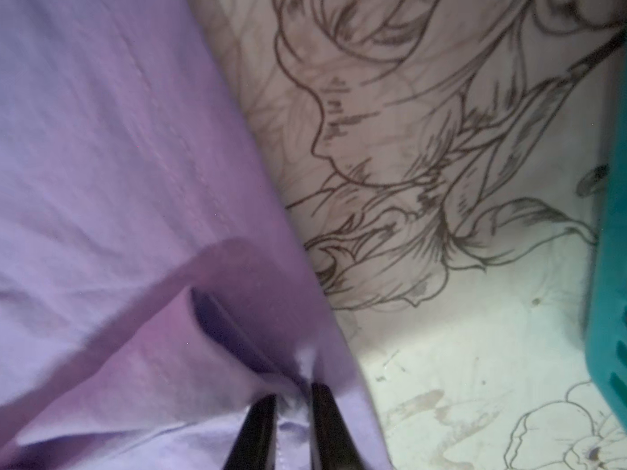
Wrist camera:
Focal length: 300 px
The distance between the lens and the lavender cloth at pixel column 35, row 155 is 6 cm.
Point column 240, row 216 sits 7 cm from the camera.
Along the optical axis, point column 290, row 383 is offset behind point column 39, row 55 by 4 cm.
